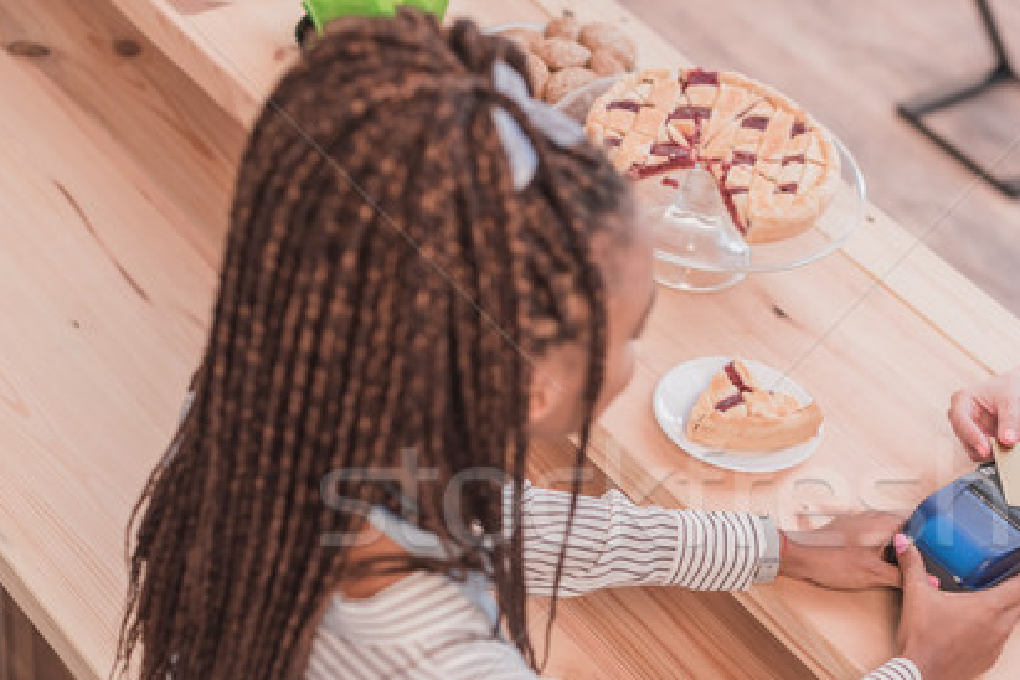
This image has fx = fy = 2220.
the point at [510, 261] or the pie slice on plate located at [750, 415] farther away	pie slice on plate located at [750, 415]
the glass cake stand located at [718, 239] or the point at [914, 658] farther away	glass cake stand located at [718, 239]
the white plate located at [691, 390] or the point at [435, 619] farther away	white plate located at [691, 390]
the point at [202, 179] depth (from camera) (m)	2.62
